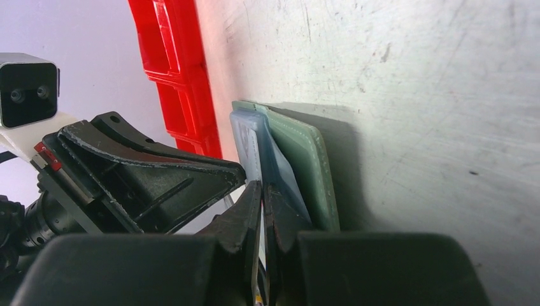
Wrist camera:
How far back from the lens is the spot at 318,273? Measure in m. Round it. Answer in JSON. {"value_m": 0.03}
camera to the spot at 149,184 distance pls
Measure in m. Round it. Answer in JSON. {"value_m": 0.19}
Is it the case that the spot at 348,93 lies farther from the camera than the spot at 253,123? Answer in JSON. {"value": false}
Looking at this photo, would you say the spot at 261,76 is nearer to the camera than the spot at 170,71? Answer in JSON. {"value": true}
